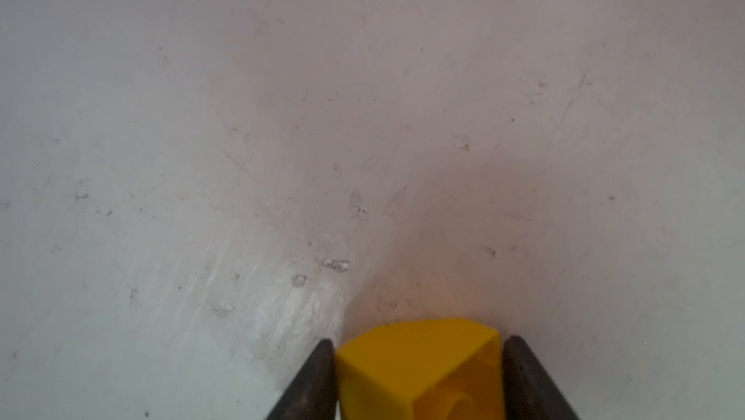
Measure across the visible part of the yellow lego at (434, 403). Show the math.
Physical span ≈ 3.9 cm
Edge pixels: (341, 411), (502, 398)
Span in pixels = √((502 − 341)² + (411 − 398)²) = 162 px
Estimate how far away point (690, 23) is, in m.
0.089
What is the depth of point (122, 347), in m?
0.105
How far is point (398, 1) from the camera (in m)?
0.094
